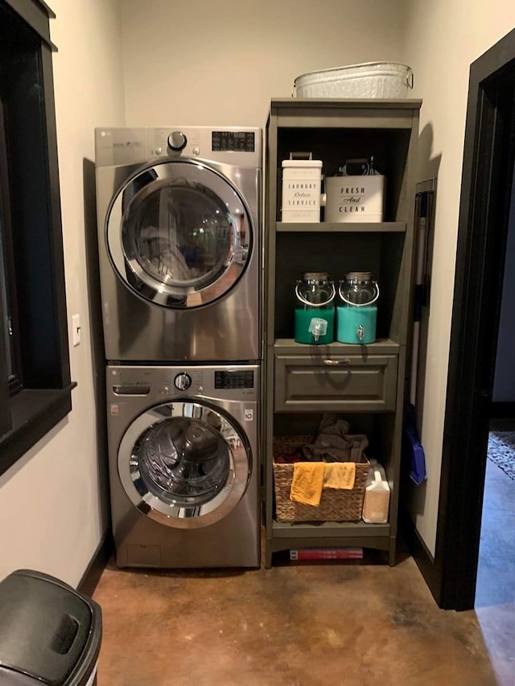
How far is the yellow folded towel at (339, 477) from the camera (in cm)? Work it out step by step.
Edge pixels: (323, 476), (355, 476)
Physical span ≈ 13.2 cm
Span in pixels = 355 - 323 = 32 px
Focal length ≈ 530 px
Depth = focal length × physical span / span in pixels = 530 × 13.2 / 32 = 218.6 cm
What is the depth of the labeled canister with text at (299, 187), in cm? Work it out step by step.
Edge pixels: (302, 159), (301, 223)
Physical span ≈ 24.9 cm
Span in pixels = √((302 - 301)² + (223 - 159)²) = 64 px
Depth = focal length × physical span / span in pixels = 530 × 24.9 / 64 = 206.2 cm
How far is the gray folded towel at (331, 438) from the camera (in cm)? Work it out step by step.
Edge pixels: (303, 446), (368, 446)
Physical span ≈ 29.2 cm
Span in pixels = 368 - 303 = 65 px
Depth = focal length × physical span / span in pixels = 530 × 29.2 / 65 = 238.1 cm
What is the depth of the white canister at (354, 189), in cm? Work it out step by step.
Edge pixels: (371, 158), (371, 223)
Physical span ≈ 26.2 cm
Span in pixels = 223 - 158 = 65 px
Depth = focal length × physical span / span in pixels = 530 × 26.2 / 65 = 213.6 cm
